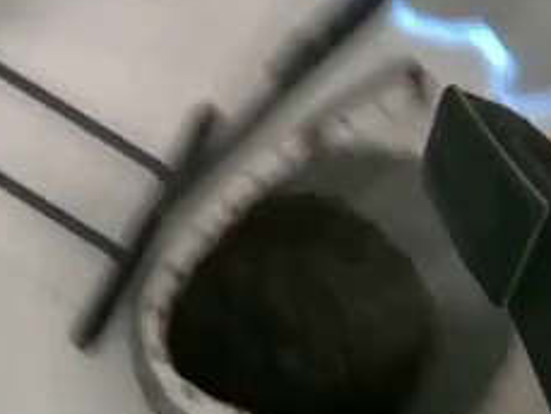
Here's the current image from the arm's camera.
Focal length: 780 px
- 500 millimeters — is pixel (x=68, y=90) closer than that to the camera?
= No
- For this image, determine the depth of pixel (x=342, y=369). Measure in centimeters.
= 113.0
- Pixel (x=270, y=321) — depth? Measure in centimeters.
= 111.0
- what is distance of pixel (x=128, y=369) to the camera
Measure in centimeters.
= 103.6
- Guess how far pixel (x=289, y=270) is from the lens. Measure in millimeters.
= 1136
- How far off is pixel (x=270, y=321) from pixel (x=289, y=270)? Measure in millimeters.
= 77
